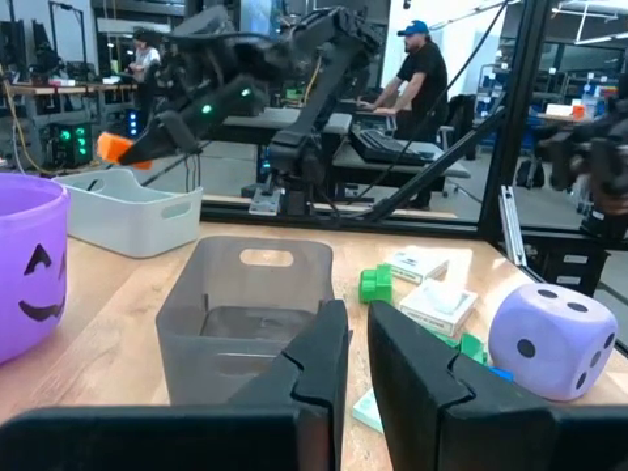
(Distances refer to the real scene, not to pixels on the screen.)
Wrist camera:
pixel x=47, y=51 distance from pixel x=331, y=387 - 4961mm.
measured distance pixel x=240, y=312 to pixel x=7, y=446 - 438mm.
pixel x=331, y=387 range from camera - 63mm.
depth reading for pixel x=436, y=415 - 60mm.
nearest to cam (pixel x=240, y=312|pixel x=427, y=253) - Pixel x=240, y=312.
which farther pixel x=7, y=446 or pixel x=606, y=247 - Pixel x=606, y=247.
